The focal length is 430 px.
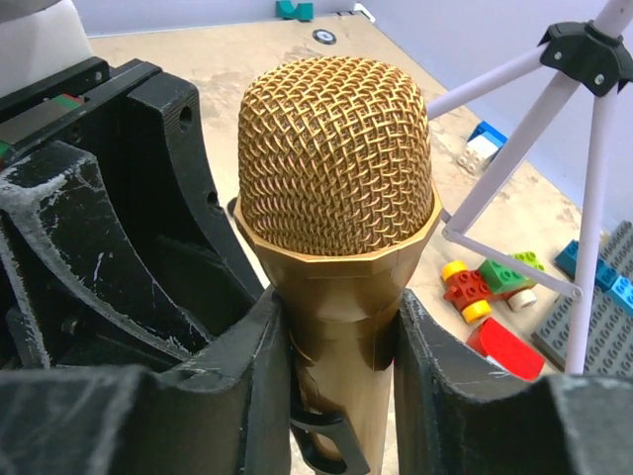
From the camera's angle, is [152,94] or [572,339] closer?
[152,94]

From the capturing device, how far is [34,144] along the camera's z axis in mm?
100

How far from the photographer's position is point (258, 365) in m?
0.08

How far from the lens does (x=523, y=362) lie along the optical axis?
1.217 feet

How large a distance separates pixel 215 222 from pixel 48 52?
2.61 inches

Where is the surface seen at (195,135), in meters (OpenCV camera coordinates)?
(-0.039, -0.033, 0.141)

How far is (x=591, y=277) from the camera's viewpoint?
0.30 metres

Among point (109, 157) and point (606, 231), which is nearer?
point (109, 157)

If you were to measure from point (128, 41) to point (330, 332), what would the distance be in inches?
23.37

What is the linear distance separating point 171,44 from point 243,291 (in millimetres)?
541

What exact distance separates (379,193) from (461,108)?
2.157ft

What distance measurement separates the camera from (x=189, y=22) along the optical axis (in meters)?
0.67

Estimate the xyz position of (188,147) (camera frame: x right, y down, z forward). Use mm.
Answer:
(-40, -28, 139)

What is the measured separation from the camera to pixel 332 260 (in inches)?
3.54

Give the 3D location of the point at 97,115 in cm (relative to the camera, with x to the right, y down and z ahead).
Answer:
(-5.7, -3.2, 11.7)

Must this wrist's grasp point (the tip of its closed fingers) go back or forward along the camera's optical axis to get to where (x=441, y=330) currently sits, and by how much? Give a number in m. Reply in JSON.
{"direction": "back", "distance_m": 0.049}

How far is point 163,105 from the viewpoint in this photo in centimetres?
12.5

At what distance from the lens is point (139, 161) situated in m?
0.14

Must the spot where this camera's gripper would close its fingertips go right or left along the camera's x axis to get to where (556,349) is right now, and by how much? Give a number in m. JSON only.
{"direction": "right", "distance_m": 0.225}

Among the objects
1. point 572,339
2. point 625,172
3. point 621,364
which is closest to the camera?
point 572,339

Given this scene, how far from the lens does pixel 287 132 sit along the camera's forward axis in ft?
0.28

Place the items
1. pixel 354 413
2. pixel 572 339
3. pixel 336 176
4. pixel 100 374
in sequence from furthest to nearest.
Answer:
pixel 572 339, pixel 354 413, pixel 336 176, pixel 100 374

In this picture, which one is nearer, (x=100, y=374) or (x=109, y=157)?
(x=100, y=374)

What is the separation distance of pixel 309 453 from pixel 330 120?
129 mm

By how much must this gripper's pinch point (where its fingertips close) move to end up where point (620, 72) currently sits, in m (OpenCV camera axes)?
(0.186, -0.134, 0.114)

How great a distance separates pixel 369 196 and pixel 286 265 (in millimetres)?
24

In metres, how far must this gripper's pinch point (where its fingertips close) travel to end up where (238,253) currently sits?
0.05
